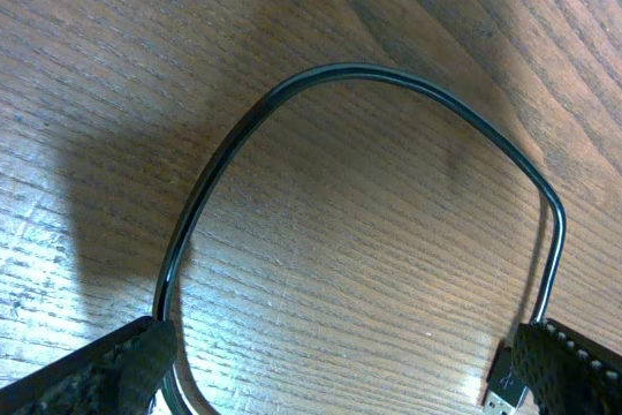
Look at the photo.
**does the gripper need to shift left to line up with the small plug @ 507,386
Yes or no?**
no

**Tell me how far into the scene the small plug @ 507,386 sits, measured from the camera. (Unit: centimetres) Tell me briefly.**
Roughly 16.5 cm from the viewpoint.

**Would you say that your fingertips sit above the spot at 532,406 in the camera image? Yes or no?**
Yes.

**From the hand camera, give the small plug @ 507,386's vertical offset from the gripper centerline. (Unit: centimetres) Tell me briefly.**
You need 7.1 cm down.

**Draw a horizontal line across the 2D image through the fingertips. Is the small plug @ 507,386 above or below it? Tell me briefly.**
In the 2D image, the small plug @ 507,386 is below the fingertips.

